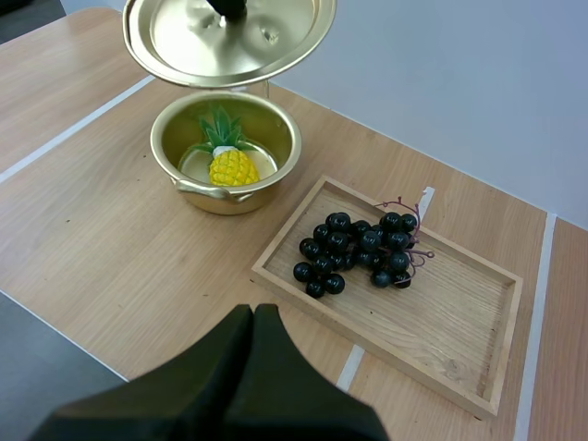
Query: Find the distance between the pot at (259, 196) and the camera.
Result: approximately 0.401 m
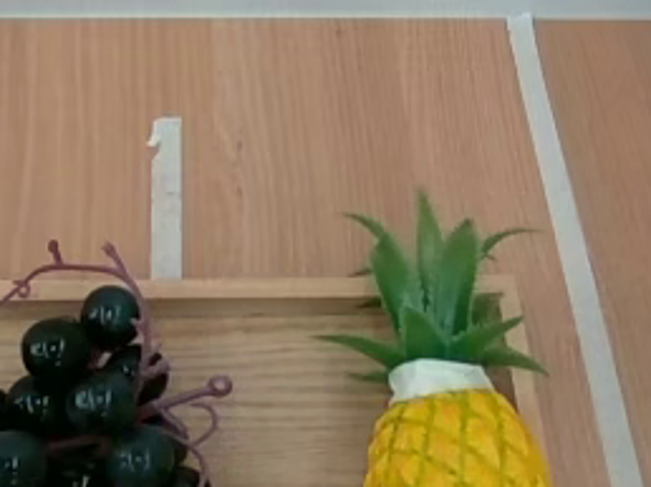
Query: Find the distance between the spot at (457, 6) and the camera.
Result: approximately 0.456 m
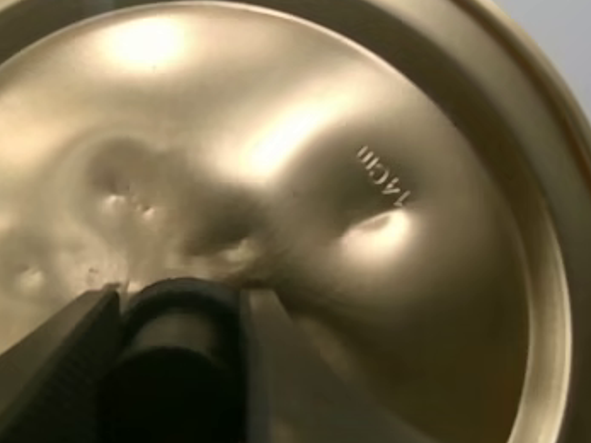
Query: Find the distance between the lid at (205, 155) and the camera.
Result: approximately 0.139 m
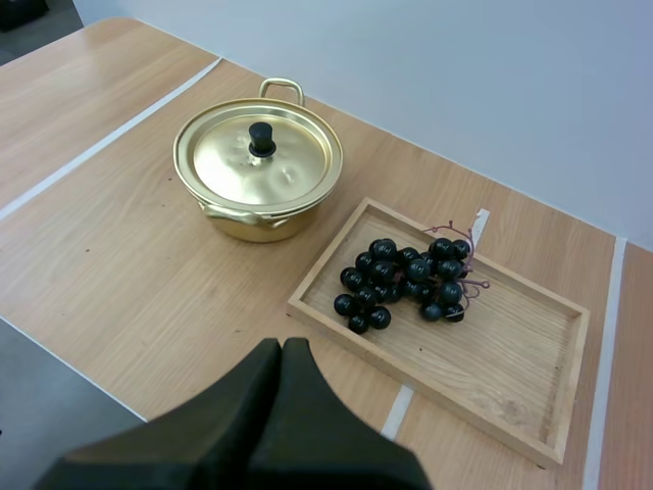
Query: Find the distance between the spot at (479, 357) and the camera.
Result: approximately 0.370 m
